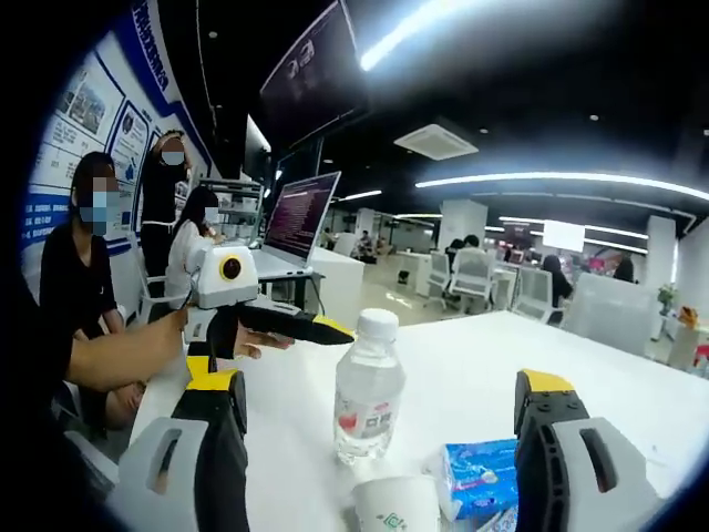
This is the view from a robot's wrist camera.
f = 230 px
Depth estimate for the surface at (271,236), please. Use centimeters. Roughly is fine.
68 centimeters
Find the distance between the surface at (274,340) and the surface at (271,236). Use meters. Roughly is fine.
0.51 meters
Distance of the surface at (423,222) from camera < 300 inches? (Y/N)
Y
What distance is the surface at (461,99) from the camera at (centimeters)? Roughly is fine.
195 centimeters
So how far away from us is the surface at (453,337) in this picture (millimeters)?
601 millimeters
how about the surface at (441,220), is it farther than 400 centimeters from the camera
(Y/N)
Y
